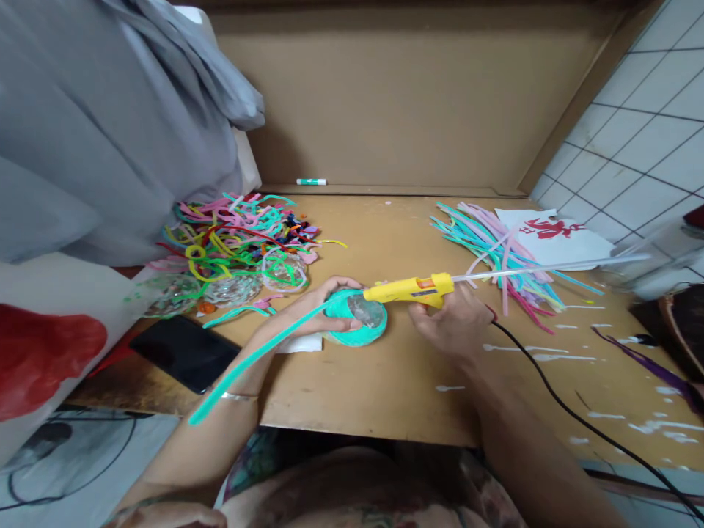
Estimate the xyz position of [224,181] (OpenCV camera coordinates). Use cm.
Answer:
(-29.2, -25.0, 51.4)

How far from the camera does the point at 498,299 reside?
1.393 ft

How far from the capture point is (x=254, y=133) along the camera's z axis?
2.275 ft

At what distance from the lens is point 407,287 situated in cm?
26.3

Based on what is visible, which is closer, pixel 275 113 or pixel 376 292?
pixel 376 292

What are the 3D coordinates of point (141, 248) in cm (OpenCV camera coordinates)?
(-33.4, -3.1, 35.1)

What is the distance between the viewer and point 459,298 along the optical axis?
10.13 inches

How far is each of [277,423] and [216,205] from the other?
48.8 centimetres

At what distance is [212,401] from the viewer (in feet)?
0.390

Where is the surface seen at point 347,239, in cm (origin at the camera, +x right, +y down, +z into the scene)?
(-1.1, -7.8, 54.9)

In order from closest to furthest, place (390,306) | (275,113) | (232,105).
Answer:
(390,306) → (232,105) → (275,113)

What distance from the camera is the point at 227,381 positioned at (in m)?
0.130

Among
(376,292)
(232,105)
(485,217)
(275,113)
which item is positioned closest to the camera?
(376,292)

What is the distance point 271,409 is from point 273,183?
0.771m

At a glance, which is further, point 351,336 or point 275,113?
point 275,113

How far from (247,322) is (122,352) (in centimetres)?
18.2

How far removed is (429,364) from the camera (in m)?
0.330

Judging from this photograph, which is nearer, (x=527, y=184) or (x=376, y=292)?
(x=376, y=292)

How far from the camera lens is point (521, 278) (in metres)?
0.427

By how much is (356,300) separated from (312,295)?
0.196 feet

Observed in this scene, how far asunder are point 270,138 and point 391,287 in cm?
75.6

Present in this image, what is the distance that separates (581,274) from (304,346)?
1.787 ft

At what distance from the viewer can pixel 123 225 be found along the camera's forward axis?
302 mm
